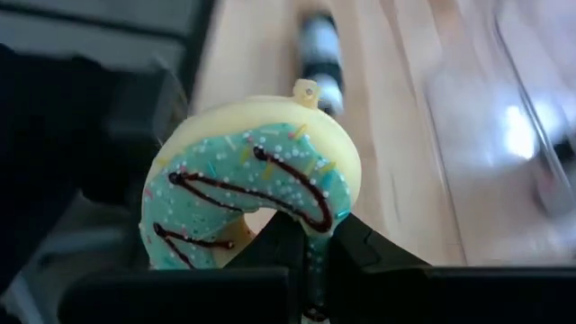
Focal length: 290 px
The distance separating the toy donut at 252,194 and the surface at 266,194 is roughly 0.4 cm.
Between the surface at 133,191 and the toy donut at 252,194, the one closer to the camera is the toy donut at 252,194.
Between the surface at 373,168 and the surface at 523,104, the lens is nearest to the surface at 373,168.
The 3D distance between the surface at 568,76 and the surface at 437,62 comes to 15.8 cm.
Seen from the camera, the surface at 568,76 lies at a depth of 31.3 cm.
